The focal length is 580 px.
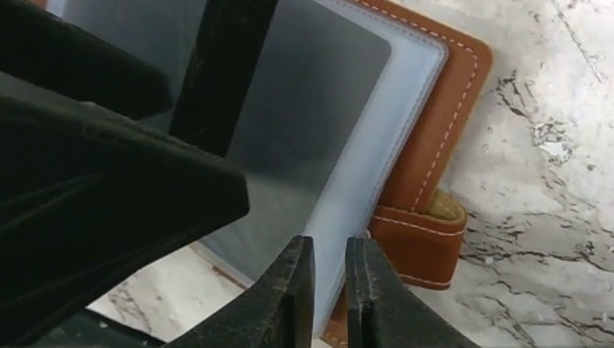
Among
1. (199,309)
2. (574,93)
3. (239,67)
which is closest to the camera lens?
(574,93)

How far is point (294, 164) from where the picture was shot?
0.174 m

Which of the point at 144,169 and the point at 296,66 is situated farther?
the point at 296,66

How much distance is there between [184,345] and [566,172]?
0.119m

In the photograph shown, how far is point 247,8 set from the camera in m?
0.173

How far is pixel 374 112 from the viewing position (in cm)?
16.0

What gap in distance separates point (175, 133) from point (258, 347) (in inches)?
4.77

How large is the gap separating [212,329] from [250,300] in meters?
0.013

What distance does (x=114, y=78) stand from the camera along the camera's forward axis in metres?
0.174

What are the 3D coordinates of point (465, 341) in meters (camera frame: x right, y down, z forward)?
(0.023, 0.024, 0.082)

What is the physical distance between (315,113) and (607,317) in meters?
0.103

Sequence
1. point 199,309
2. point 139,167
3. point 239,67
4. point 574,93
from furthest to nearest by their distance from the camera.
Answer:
point 199,309, point 239,67, point 574,93, point 139,167

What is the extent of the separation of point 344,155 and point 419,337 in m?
0.089

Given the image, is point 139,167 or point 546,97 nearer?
point 139,167

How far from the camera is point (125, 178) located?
0.119 meters

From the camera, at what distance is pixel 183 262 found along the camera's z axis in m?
0.217

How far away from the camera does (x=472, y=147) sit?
0.166 m

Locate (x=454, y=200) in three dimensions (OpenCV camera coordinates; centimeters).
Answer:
(4.4, 0.8, 17.0)

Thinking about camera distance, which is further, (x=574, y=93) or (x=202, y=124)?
(x=202, y=124)

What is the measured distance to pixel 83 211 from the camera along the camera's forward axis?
0.117m

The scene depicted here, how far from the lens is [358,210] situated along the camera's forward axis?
0.547ft

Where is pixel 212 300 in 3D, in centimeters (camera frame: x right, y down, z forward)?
(-3.4, 4.6, 21.6)

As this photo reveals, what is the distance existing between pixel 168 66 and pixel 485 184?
10.4 centimetres
